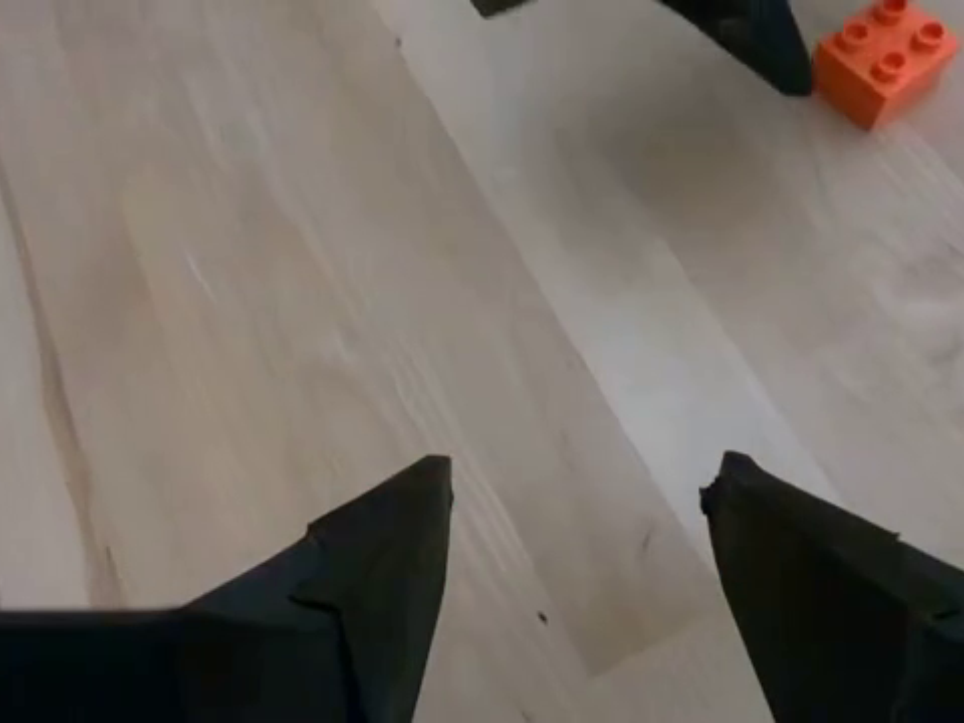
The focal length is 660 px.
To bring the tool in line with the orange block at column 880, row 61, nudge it right.
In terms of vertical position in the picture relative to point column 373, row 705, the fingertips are further up.
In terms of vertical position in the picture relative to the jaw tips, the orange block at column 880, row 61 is further up.
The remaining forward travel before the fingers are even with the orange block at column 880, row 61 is 13.9 centimetres.
